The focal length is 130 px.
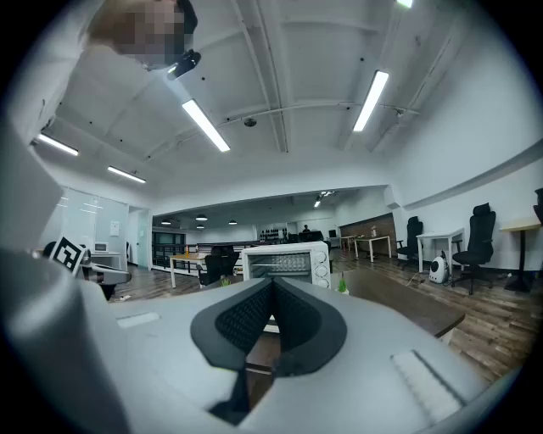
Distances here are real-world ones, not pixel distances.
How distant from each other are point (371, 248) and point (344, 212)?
178.7 cm

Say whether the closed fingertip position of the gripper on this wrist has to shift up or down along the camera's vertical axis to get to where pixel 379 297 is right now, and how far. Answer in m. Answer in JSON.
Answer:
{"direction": "down", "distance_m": 0.324}

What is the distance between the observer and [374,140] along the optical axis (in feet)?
7.921

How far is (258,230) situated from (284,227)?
3.307 feet

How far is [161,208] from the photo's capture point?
3775 millimetres

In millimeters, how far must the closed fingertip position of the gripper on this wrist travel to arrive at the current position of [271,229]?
4730

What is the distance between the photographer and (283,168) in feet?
10.315

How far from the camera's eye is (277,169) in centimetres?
316.9

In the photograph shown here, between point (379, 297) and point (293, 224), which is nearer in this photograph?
point (379, 297)

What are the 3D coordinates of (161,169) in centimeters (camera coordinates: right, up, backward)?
(-426.6, 172.7, -388.4)

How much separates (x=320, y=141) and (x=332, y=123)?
2.184 ft

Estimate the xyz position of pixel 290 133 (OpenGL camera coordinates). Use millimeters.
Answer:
(414, 1836, -2597)

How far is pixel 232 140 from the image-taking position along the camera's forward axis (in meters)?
2.888

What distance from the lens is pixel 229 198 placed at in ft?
10.759

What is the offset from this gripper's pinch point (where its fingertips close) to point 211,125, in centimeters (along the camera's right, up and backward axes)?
(-91.9, 142.6, -151.0)

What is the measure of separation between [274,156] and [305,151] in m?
0.840

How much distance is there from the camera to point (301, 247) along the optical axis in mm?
561

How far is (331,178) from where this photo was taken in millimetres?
2887

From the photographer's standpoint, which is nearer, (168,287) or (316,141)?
(168,287)

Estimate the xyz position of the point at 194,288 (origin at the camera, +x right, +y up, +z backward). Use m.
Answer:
(-1.638, -1.568, -2.243)

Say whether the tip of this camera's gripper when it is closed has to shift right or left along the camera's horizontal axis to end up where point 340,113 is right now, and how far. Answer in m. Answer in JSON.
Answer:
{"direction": "right", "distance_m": 1.391}

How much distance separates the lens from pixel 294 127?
8.335ft

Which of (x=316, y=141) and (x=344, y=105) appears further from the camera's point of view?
(x=316, y=141)

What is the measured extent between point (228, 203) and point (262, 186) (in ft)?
3.455

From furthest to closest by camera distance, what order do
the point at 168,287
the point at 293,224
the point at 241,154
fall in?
the point at 293,224 → the point at 241,154 → the point at 168,287

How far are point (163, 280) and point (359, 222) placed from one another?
6.813m

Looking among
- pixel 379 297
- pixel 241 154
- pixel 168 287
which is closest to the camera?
pixel 379 297
